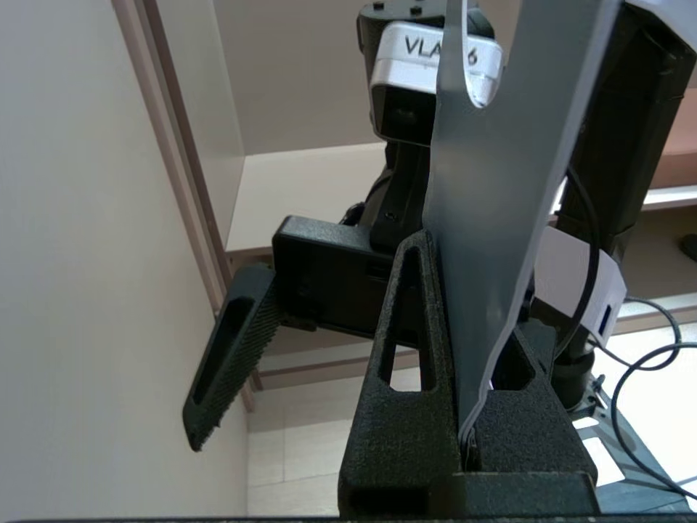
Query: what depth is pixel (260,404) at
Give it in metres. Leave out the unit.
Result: 1.164
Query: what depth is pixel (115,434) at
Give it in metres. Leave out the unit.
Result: 0.469
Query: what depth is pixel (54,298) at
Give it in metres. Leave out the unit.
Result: 0.410
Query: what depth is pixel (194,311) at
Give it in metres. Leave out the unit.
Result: 0.828
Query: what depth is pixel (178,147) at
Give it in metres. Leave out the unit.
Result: 0.831
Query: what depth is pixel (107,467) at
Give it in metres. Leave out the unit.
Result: 0.442
